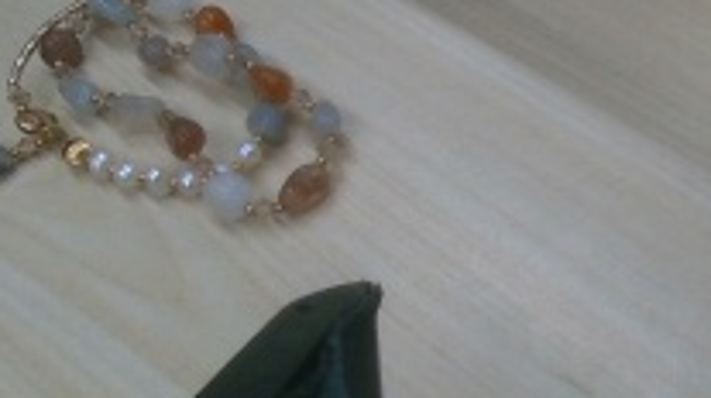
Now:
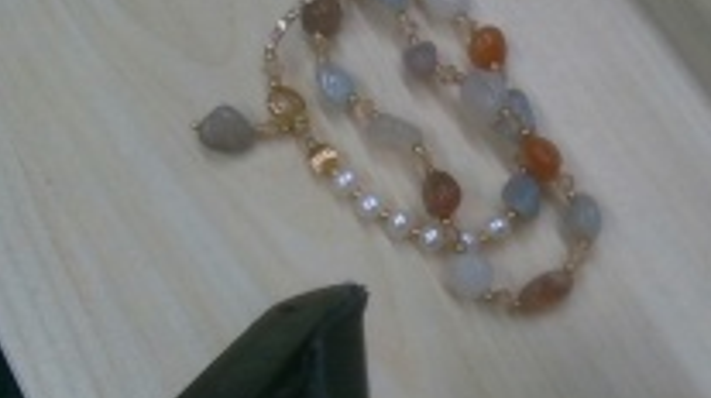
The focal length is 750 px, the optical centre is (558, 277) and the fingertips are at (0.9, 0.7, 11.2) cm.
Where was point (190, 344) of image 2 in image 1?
out of view
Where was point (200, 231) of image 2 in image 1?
out of view
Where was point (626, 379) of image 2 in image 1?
[404, 240]
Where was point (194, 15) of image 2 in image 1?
out of view
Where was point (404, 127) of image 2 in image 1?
[145, 100]
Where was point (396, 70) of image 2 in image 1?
[139, 72]
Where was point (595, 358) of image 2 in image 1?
[372, 234]
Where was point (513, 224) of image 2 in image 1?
[264, 148]
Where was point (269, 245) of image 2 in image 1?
[43, 243]
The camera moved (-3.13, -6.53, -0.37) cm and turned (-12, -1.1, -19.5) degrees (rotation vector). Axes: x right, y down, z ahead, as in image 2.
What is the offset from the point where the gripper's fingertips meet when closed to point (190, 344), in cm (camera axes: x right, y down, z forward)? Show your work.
In image 1: out of view, so can't triangulate
Depth by eye ~ 14.2 cm
Right of the camera = (x - centre x) * depth / focal length = (190 - 558) * 14.2 / 750 = -7.0 cm
Down from the camera = (y - centre y) * depth / focal length = (344 - 277) * 14.2 / 750 = 1.3 cm
Offset = (right, down, depth) - fingertips = (-7.0, 1.3, 14.2) - (0.9, 0.7, 11.2) = (-7.9, 0.6, 3.0) cm
Would closing now pinch that exact spot? no
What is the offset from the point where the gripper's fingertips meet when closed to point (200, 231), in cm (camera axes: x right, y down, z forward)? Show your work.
In image 1: out of view, so can't triangulate
Depth by eye ~ 14.7 cm
Right of the camera = (x - centre x) * depth / focal length = (200 - 558) * 14.7 / 750 = -7.0 cm
Down from the camera = (y - centre y) * depth / focal length = (231 - 277) * 14.7 / 750 = -0.9 cm
Offset = (right, down, depth) - fingertips = (-7.0, -0.9, 14.7) - (0.9, 0.7, 11.2) = (-7.9, -1.6, 3.5) cm
Would closing now pinch that exact spot? no
